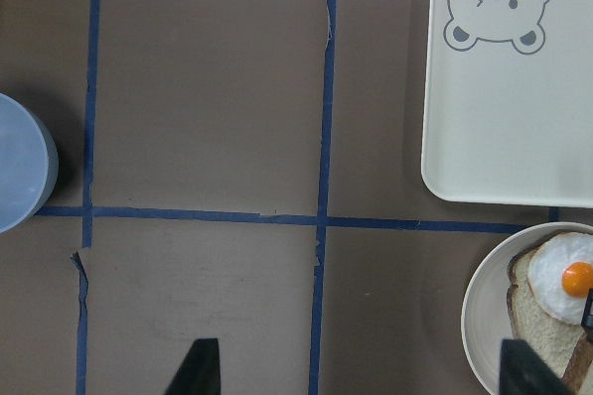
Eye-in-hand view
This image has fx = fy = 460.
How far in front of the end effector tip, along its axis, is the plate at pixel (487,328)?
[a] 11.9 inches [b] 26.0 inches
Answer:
a
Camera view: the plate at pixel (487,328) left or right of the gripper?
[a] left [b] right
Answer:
b
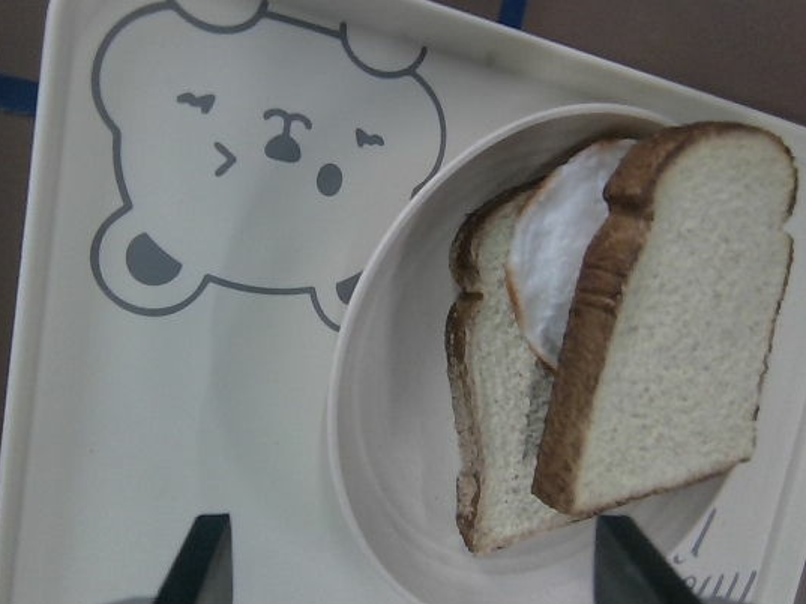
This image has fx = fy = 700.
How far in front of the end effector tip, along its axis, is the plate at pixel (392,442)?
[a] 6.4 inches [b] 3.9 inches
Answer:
b
